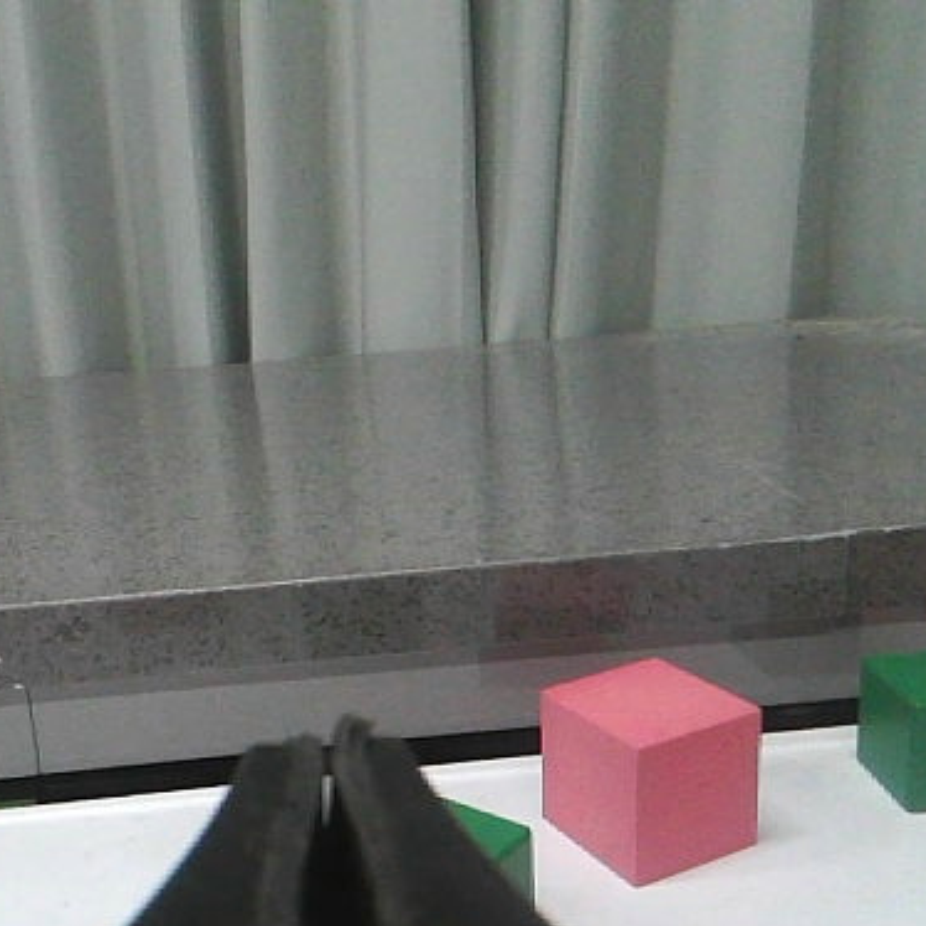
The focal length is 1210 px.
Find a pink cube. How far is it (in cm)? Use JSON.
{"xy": [649, 748], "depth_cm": 44.7}
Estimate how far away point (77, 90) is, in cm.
108.3
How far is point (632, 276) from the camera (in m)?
1.182
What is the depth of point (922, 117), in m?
1.144
